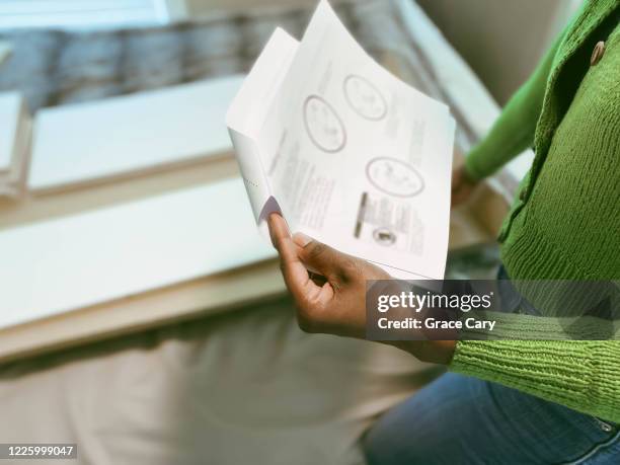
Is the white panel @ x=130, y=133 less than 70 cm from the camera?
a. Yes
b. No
b
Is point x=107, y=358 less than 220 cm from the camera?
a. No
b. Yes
b
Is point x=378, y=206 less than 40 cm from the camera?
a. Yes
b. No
b
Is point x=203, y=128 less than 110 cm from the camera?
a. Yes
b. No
b
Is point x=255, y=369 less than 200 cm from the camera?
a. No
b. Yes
b
